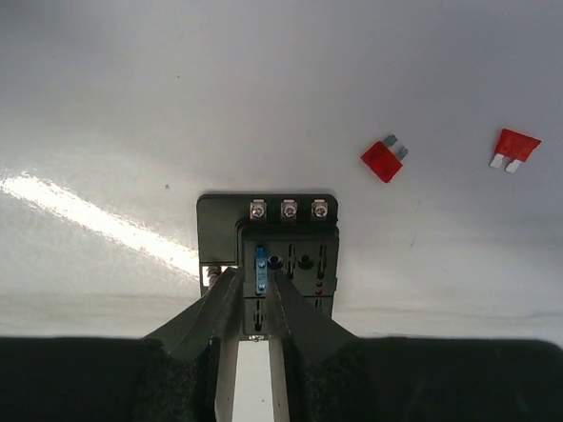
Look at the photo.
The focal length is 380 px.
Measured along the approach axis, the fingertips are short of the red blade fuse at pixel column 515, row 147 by 7.0 cm.
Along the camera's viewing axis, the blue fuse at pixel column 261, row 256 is 17.8 cm out.
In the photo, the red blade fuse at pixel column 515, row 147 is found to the right of the gripper.
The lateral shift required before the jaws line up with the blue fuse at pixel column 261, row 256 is 0.6 cm right.
